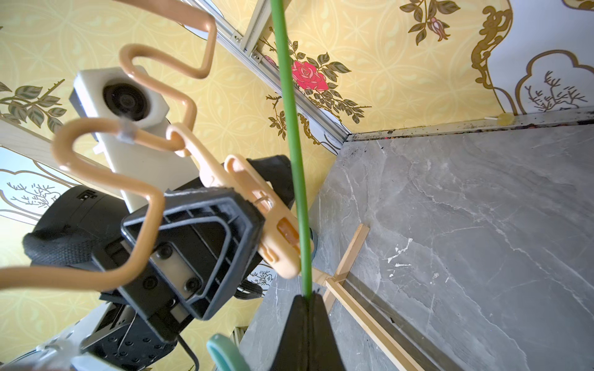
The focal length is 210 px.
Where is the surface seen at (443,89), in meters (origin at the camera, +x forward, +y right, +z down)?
(0.394, 0.264, -0.172)

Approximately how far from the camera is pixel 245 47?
56.5cm

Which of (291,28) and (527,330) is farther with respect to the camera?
(291,28)

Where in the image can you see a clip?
(276,224)

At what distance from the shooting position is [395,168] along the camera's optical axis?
0.491m

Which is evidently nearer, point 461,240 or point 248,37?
point 461,240

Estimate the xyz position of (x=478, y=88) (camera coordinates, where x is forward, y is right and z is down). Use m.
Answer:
(0.358, 0.300, -0.157)

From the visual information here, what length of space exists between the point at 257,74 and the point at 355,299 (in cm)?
60.7

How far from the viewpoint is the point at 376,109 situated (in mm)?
550

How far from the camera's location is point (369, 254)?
434mm

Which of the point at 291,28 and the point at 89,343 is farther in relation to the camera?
the point at 291,28

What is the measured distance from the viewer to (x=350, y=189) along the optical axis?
0.581m

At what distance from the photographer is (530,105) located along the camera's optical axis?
0.335 m

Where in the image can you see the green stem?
(291, 129)

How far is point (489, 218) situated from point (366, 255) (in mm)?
214

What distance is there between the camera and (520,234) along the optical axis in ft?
0.893

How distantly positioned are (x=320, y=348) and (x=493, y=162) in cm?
41.4

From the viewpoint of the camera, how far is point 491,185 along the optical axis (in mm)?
323

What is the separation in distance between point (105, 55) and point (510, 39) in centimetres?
76.9
